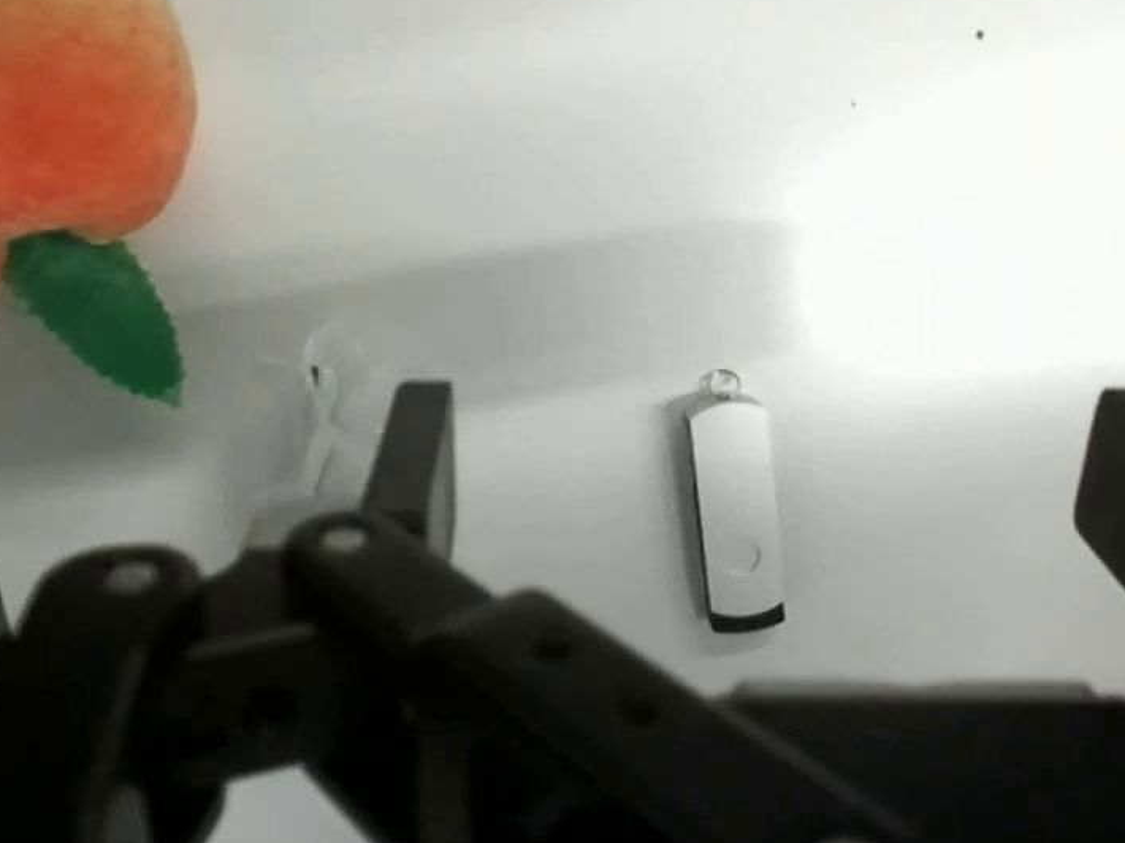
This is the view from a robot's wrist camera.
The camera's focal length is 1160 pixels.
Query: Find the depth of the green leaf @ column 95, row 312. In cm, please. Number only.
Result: 22.3
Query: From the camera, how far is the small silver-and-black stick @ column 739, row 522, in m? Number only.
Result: 0.266
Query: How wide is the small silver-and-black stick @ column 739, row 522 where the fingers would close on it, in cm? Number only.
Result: 2.0
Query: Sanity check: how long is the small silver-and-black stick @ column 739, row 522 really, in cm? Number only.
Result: 6.1
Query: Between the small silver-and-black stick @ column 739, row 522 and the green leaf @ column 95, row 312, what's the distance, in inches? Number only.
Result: 5.7
